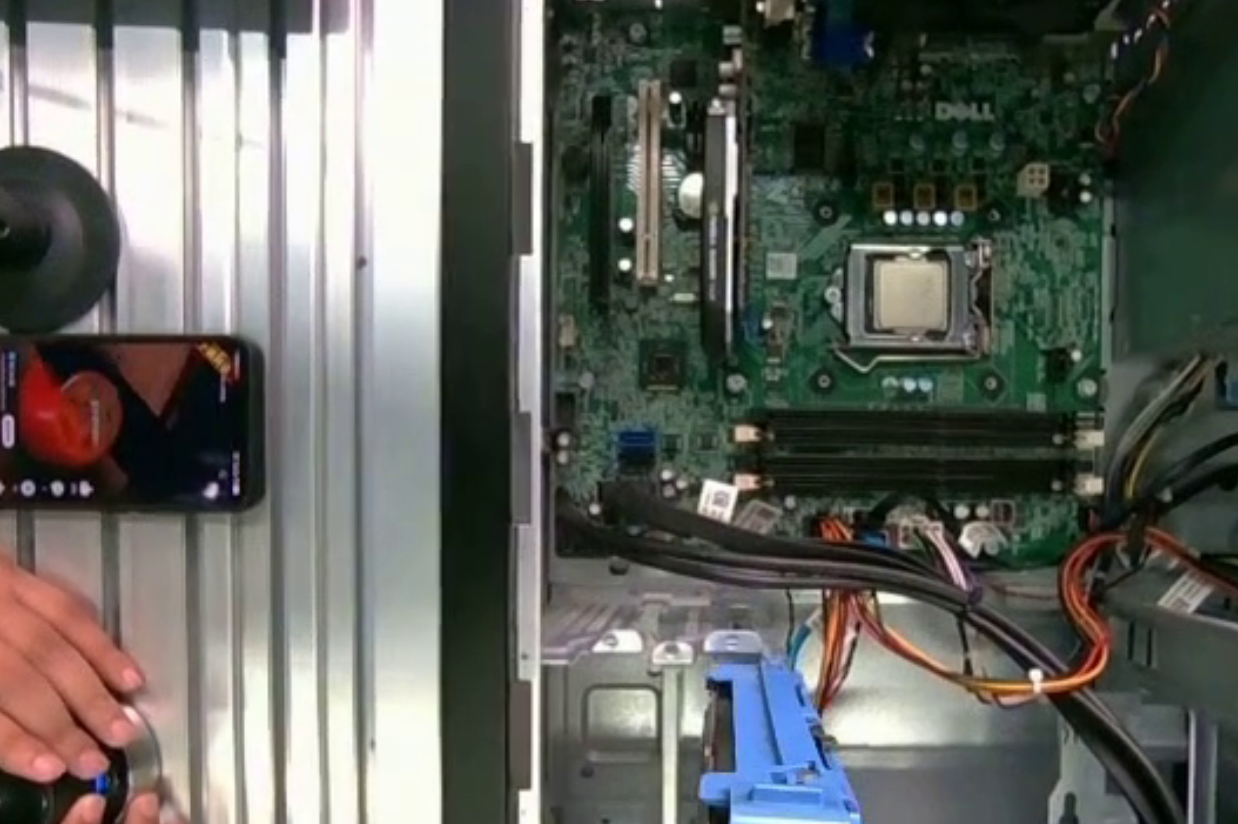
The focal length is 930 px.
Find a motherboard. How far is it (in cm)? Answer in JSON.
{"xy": [830, 247], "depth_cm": 40.9}
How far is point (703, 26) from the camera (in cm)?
40.5
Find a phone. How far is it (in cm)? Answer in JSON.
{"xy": [111, 423], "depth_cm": 41.4}
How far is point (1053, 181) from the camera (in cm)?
40.9
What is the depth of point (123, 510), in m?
0.417
